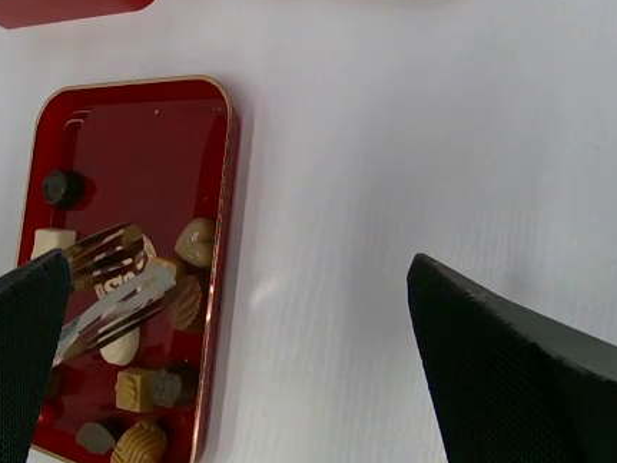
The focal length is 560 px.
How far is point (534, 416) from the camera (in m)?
0.085
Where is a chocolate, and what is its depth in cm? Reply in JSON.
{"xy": [173, 386], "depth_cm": 31.0}
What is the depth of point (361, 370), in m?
0.276
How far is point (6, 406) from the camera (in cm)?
11.1
